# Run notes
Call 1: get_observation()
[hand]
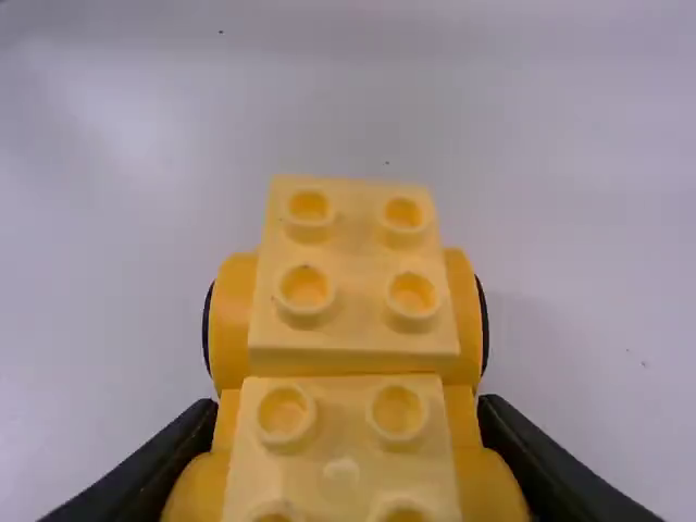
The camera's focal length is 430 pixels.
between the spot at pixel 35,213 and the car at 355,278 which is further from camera the spot at pixel 35,213
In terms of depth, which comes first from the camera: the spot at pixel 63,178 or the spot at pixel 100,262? the spot at pixel 100,262
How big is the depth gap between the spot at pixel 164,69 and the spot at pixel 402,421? 13.8 centimeters
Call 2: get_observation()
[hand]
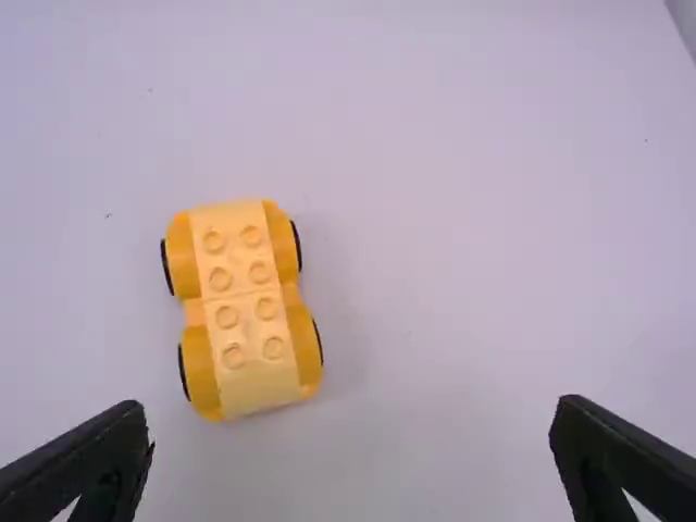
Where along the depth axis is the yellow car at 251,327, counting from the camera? 17.0 centimeters
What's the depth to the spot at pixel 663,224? 28.8 centimeters
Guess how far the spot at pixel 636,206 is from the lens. 28.6 centimeters
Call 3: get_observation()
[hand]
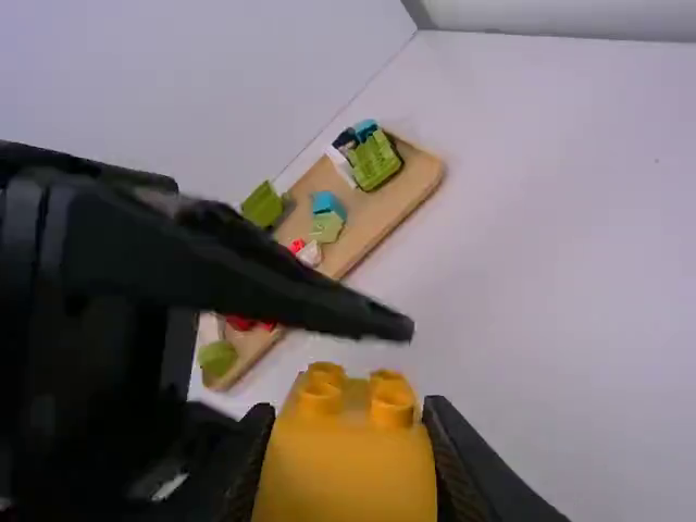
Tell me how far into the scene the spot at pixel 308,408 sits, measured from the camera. 8.7 centimeters
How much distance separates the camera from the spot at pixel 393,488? 7.4 centimeters
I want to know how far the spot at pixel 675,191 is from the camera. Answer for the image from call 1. 14.1 centimeters
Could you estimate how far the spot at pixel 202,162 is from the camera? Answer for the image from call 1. 16.0 centimeters
